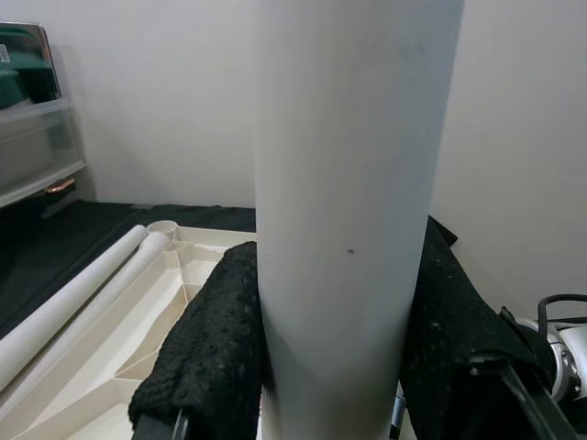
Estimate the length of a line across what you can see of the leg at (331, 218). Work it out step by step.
True span ≈ 2.9 cm
Endpoints: (257, 218), (427, 220)
Span in pixels = √((427 - 257)² + (220 - 218)²) = 170 px
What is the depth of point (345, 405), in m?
0.072
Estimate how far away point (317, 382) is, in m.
0.069
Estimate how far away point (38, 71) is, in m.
0.667
